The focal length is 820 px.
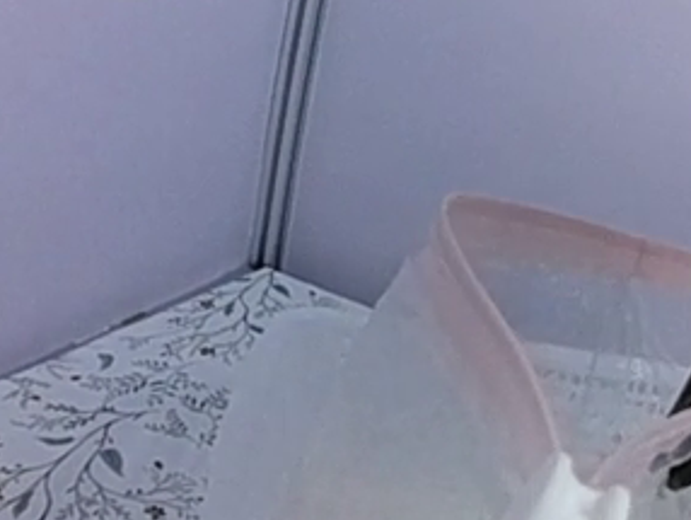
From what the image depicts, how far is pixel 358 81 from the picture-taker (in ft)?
2.818

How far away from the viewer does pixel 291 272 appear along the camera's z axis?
953 mm

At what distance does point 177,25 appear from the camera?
27.17 inches

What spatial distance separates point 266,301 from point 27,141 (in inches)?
12.30

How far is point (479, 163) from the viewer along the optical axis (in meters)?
0.816

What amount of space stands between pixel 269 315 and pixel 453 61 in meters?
0.309

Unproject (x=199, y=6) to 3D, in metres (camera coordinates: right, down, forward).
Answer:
(-0.135, -0.223, 0.707)

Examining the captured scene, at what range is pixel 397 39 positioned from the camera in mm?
827

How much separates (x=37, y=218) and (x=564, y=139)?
48.5 cm

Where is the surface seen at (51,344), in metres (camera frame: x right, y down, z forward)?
(-0.252, 0.073, 0.676)

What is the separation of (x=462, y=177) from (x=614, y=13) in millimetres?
227

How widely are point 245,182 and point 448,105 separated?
23.1 centimetres

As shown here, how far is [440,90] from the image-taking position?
0.818 metres

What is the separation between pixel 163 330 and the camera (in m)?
0.728

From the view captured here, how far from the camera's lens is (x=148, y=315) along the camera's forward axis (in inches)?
30.86

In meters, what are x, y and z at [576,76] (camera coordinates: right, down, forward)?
(0.218, -0.175, 0.748)

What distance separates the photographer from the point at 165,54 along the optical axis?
0.692 meters

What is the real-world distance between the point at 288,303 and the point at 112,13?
1.119 ft
